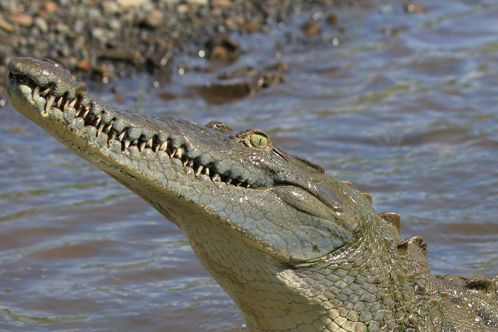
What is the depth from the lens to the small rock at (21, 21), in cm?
1017.2
